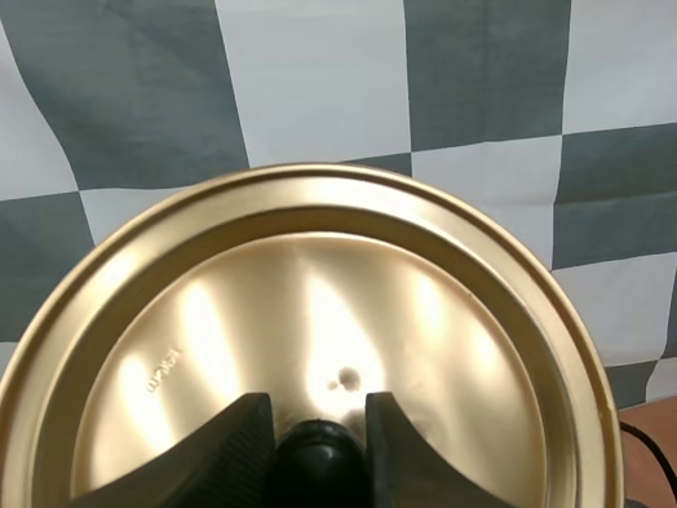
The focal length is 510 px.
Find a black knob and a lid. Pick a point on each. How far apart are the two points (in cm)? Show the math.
Black knob: pixel (317, 499), depth ≈ 11.3 cm
Lid: pixel (314, 286), depth ≈ 15.6 cm
Difference across the image ≈ 4.9 cm
Depth difference = 15.6 − 11.3 = 4.3 cm
Total distance = √(difference across the image² + depth difference²) = √(4.9² + 4.3²) = 6.5 cm
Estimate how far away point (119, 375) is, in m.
0.147
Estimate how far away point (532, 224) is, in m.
0.550
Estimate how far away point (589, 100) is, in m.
0.490
